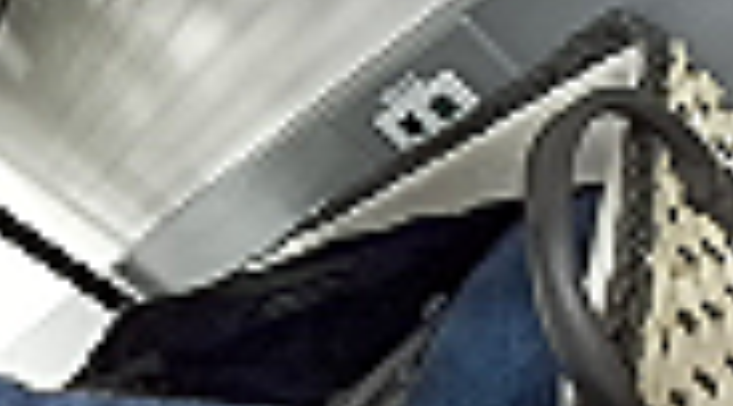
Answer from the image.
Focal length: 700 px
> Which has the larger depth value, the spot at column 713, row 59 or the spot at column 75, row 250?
The spot at column 75, row 250
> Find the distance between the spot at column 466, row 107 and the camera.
0.378 m
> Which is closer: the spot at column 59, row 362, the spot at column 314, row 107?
The spot at column 314, row 107
